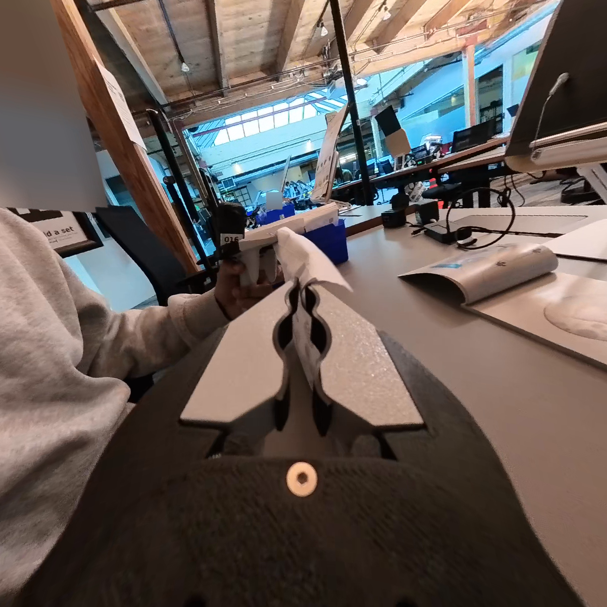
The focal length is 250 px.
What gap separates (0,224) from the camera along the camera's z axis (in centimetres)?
27.8

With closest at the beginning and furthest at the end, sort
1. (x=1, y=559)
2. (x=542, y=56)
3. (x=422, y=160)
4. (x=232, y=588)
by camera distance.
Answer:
1. (x=232, y=588)
2. (x=1, y=559)
3. (x=542, y=56)
4. (x=422, y=160)

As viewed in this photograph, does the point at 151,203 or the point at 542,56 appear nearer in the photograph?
the point at 542,56

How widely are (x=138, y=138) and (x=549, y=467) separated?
7.598 feet

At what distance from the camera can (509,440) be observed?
0.172 m

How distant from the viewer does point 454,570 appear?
40 mm

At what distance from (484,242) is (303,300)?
0.514 meters

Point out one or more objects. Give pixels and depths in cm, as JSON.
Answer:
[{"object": "blue bin", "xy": [328, 239], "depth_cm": 61.6}, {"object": "bag", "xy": [305, 259], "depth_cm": 16.2}]

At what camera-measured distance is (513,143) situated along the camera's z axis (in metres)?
0.383

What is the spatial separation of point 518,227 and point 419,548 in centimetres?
65.6

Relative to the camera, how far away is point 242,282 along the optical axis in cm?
40.0

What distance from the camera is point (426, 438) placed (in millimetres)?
61

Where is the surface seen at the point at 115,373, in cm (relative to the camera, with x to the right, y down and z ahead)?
(-31.1, 11.6, 42.0)

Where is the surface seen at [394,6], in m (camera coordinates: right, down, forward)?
(1.660, -5.431, 4.651)

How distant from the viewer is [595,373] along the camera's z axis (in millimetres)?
196

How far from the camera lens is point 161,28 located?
3485 mm

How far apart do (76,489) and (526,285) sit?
496 millimetres

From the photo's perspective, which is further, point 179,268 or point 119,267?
point 119,267
